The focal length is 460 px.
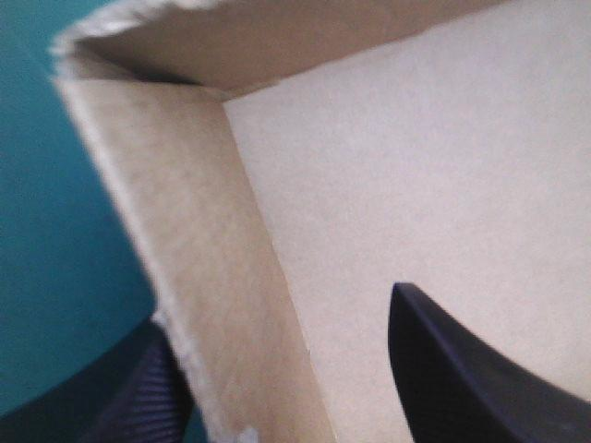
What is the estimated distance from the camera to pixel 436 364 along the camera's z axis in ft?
0.285

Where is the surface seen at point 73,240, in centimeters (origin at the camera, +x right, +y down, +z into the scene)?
(-8.5, 1.6, 18.0)

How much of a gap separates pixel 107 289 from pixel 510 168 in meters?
0.171

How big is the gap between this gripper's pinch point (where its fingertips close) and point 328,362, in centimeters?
8.7

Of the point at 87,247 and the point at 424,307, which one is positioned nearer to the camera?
the point at 424,307

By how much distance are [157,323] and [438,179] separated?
0.131m

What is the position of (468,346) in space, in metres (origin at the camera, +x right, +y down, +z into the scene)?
(0.033, 0.027, 0.085)

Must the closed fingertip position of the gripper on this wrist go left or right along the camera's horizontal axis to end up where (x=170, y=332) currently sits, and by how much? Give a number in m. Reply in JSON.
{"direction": "left", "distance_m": 0.026}

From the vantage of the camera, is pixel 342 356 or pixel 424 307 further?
pixel 342 356

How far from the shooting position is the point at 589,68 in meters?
0.185

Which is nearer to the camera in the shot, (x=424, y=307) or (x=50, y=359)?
(x=424, y=307)

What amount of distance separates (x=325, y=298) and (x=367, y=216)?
39 mm

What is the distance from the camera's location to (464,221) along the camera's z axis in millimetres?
191

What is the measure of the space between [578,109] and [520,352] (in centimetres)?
10.7

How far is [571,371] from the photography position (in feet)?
0.680

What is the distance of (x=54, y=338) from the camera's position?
18.6cm

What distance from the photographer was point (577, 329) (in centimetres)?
20.4

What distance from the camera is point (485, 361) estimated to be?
8.0 centimetres

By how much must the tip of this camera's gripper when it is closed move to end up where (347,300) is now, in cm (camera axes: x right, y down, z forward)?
(2.2, 1.1, 7.3)

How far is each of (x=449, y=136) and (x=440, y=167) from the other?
0.51 inches

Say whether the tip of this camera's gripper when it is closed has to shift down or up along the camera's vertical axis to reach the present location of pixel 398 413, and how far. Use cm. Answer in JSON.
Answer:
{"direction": "down", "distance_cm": 6.4}

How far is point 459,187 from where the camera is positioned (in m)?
0.188

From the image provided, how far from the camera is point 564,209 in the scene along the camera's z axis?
19.4 centimetres

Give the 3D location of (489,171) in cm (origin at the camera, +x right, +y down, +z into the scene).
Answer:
(8.1, -1.1, 18.8)
